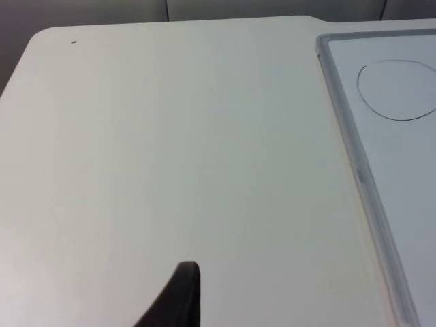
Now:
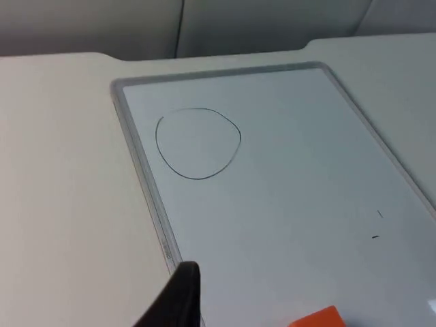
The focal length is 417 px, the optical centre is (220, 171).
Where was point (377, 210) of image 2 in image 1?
out of view
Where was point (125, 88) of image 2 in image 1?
[330, 42]
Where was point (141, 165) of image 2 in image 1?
[341, 104]
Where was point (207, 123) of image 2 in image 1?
[412, 74]
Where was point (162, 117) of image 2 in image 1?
[365, 66]
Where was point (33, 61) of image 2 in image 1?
[251, 22]
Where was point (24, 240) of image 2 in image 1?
[236, 149]
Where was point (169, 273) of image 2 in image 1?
[363, 194]
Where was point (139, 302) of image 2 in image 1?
[332, 212]
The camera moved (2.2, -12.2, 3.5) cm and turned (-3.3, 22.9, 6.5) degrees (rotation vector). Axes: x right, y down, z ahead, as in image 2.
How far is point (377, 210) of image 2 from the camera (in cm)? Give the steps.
In image 1: out of view, so can't triangulate
Depth by eye: about 57.4 cm
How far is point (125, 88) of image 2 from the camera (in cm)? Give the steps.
In image 1: (330, 42)
Lens distortion: small
Without the rotation = (330, 42) rotated by (3.3, -22.9, -6.5) degrees = (145, 15)
Parallax in y = 15 - 88 = -73 px
Pixels from centre = 15 - 171 = -156 px
Depth = (focal length * move down - pixels from centre * move ahead) / parallax = (417 * (-12.2) - (-156) * 3.5) / (-73) = (-5087.4 - (-546)) / (-73) = -4541.4 / (-73) = 62.2 cm
